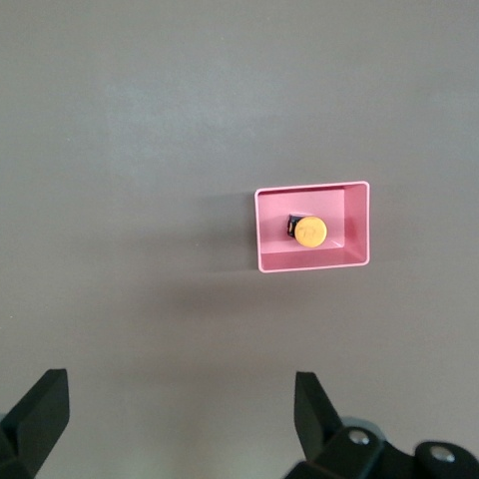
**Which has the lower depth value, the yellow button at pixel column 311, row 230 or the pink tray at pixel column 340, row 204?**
the yellow button

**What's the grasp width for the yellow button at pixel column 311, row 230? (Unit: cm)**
around 3.9 cm

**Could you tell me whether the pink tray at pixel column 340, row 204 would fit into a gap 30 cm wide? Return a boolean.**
true

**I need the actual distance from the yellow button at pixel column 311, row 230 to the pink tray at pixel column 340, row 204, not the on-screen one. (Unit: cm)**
around 10.5 cm

